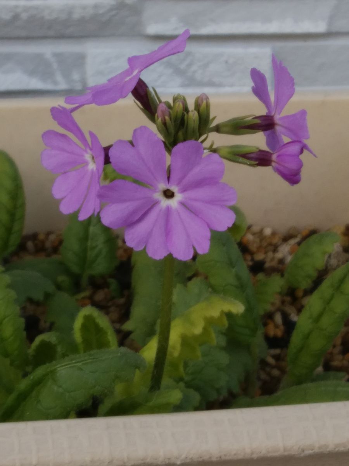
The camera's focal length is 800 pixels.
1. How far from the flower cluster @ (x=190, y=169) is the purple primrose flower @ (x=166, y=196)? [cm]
0.9
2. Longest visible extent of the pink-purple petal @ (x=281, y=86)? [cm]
1.3
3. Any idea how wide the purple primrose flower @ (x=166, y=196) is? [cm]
2.7
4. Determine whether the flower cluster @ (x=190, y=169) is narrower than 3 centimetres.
nope
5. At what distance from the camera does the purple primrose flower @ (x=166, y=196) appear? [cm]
16.5
